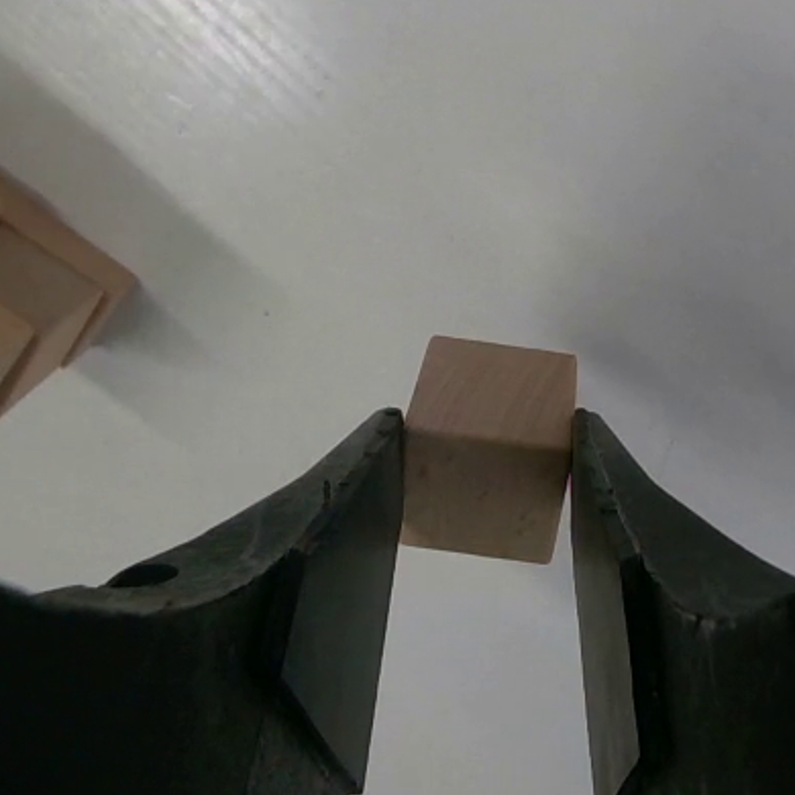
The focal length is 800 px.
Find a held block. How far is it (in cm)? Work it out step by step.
Location: (490, 449)
Edge pixels: (472, 553), (501, 345)
Apparent size = sqrt((501 - 472)^2 + (553 - 345)^2) = 210 px
Actual size: about 4.2 cm
Depth = focal length * actual size / apparent size = 800 * 4.2 / 210 = 16.0 cm
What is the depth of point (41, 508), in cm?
25.9
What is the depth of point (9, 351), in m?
0.170
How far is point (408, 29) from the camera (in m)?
0.190
